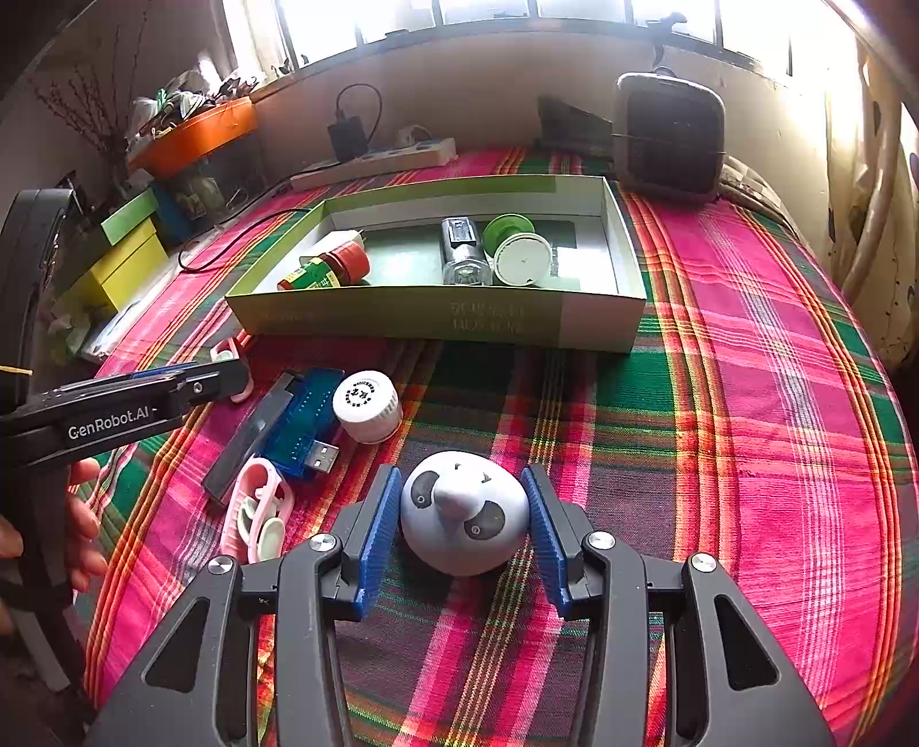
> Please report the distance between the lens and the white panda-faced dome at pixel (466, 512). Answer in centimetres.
~10.1 centimetres
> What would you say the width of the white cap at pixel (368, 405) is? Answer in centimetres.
~2.6 centimetres
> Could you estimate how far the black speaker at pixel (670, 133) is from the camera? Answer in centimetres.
~22.3 centimetres
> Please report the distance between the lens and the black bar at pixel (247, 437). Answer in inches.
~5.9 inches
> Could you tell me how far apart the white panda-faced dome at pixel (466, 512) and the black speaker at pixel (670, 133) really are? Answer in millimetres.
~360 millimetres
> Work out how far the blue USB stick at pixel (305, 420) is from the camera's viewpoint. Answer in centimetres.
~14.7 centimetres
